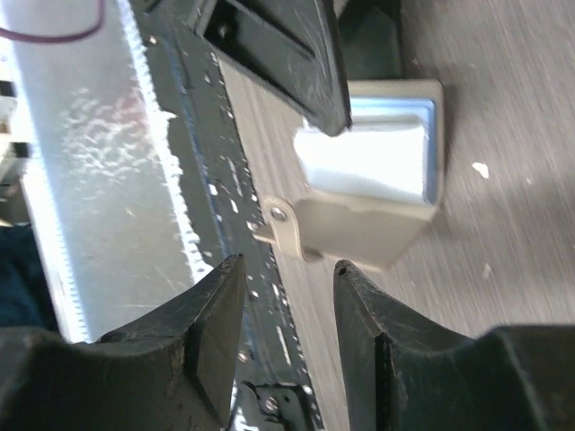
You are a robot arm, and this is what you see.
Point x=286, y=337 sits 365mm from the camera.
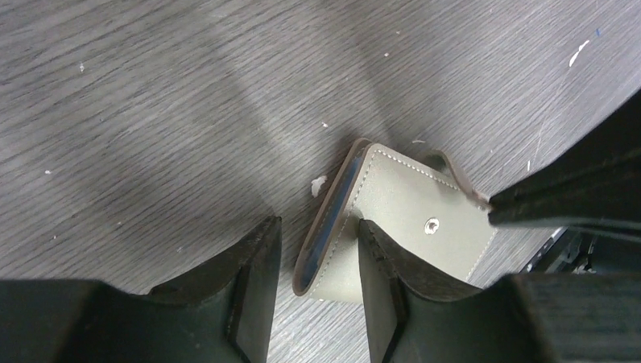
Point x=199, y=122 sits 123mm from the camera.
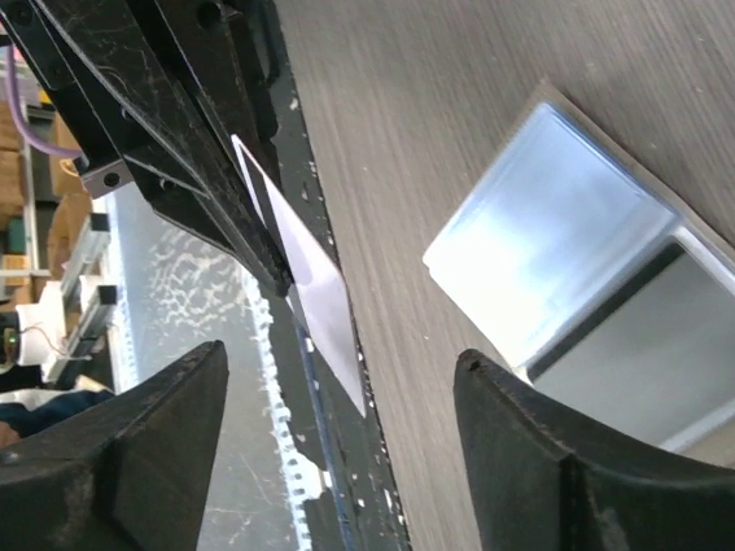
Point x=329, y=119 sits 388mm from the camera.
